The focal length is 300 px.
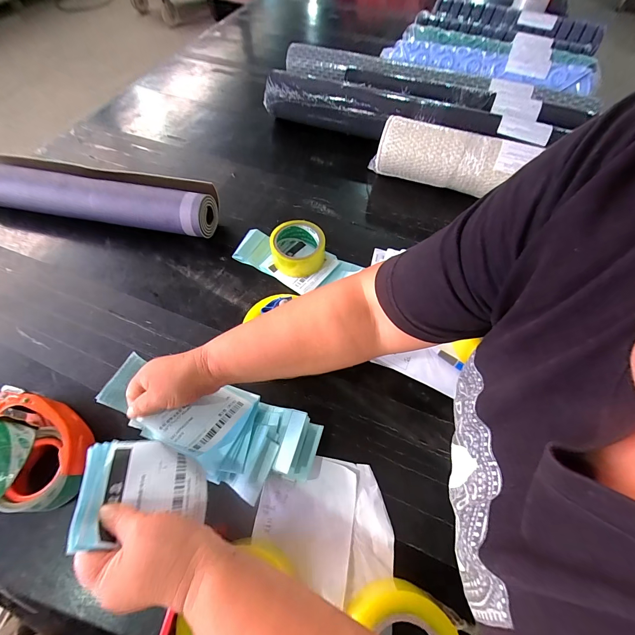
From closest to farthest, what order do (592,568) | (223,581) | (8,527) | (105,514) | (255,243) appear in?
1. (592,568)
2. (223,581)
3. (105,514)
4. (8,527)
5. (255,243)

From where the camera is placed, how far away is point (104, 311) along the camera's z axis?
0.518 m

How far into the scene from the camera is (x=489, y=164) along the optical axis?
58.2cm

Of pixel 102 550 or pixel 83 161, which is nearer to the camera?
pixel 102 550

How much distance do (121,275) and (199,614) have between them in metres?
0.514

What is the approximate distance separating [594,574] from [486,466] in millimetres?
103

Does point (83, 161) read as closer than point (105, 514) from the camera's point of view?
No

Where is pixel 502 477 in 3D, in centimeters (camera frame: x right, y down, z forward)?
(14.0, 12.1, 22.7)

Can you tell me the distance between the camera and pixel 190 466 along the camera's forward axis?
1.115 ft

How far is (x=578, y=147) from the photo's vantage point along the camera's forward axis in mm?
167

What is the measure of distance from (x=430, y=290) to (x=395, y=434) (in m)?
0.259

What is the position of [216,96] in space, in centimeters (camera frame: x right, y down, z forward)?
(-28.2, -61.5, 83.8)

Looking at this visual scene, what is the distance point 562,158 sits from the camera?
0.568ft

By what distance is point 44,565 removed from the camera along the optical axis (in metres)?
0.359

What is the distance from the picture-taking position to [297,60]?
83.3 cm

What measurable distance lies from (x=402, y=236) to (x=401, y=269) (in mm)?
366

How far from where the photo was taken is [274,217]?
2.033ft

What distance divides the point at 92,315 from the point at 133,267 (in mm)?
108

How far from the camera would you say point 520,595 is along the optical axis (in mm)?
176

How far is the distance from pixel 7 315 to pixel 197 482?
47.6cm

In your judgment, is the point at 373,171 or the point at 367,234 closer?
the point at 367,234

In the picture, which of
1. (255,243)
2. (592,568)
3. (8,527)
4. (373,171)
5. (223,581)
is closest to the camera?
(592,568)

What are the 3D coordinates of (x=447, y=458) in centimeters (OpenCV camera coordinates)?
(17.5, 19.1, 40.7)
